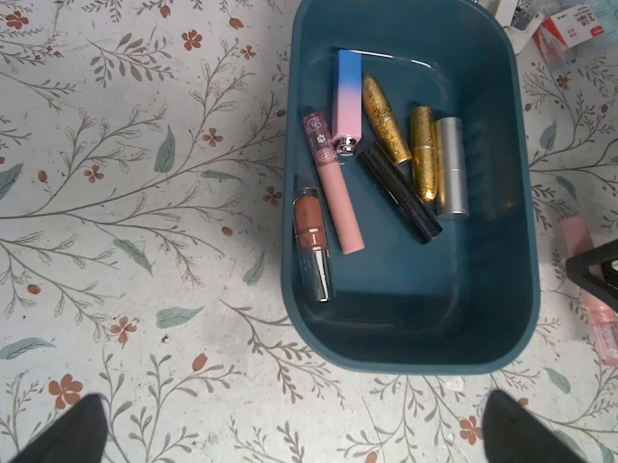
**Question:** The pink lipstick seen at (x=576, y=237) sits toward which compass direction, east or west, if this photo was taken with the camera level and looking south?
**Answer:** west

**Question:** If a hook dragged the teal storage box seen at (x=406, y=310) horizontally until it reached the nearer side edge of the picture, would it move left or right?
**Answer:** right

